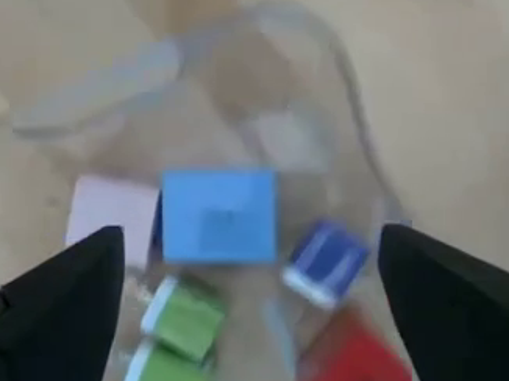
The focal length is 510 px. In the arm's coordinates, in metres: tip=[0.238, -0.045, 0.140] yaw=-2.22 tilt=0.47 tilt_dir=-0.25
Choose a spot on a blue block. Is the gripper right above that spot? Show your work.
Blue block: pixel (217, 202)
Going straight down, the gripper lands at: (289, 218)
Offset right in the image ≈ -0.032 m
Offset up in the image ≈ 0.008 m
Image right, in the arm's axes = (cos(yaw), sin(yaw)) = (cos(-2.22), sin(-2.22)) = (-0.605, -0.797)
Image up, in the arm's axes = (-sin(yaw), cos(yaw)) = (0.797, -0.605)
Move = offset right · image right + offset up · image up = -0.032 · (-0.605, -0.797) + 0.008 · (0.797, -0.605) = (0.026, 0.021) m
New position = tip + move = (0.238, -0.045) + (0.026, 0.021) = (0.264, -0.024) m
Distance to move = √(0.026² + 0.021²) = 0.033 m
Lined up (within 0.02 m)? 0.033 ≥ 0.02, so no
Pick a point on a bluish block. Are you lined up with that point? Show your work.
Bluish block: pixel (331, 252)
Going straight down, the gripper lands at: (289, 218)
Offset right in the image ≈ 0.020 m
Offset up in the image ≈ -0.015 m
Image right, in the arm's axes = (cos(yaw), sin(yaw)) = (cos(-2.22), sin(-2.22)) = (-0.605, -0.797)
Image up, in the arm's axes = (-sin(yaw), cos(yaw)) = (0.797, -0.605)
Move = offset right · image right + offset up · image up = 0.020 · (-0.605, -0.797) + (-0.015) · (0.797, -0.605) = (-0.024, -0.007) m
New position = tip + move = (0.238, -0.045) + (-0.024, -0.007) = (0.214, -0.052) m
Distance to move = √((-0.024)² + (-0.007)²) = 0.025 m
Lined up (within 0.02 m)? 0.025 ≥ 0.02, so no
